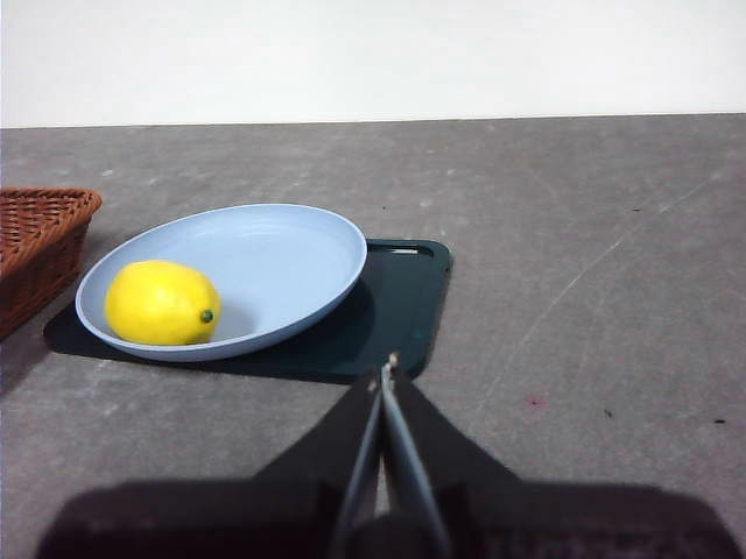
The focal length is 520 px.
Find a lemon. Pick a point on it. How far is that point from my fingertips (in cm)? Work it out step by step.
Where the fingertips would meet: pixel (386, 403), depth ≈ 12.3 cm
Lemon: pixel (161, 303), depth ≈ 30.1 cm
Ahead = object depth - fingertip depth = 30.1 - 12.3 = 17.8 cm
Right of the fingertips ≈ -12.7 cm
Down from the fingertips ≈ -1.5 cm
Straight-line distance = sqrt(ahead^2 + right^2 + down^2) = sqrt(17.8^2 + (-12.7)^2 + (-1.5)^2) = 21.9 cm
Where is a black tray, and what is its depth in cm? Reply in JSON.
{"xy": [389, 308], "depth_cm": 36.1}
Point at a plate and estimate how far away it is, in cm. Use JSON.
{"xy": [280, 263], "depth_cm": 41.2}
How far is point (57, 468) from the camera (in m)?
0.268
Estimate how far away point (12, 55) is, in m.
0.805
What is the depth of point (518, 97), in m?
0.711
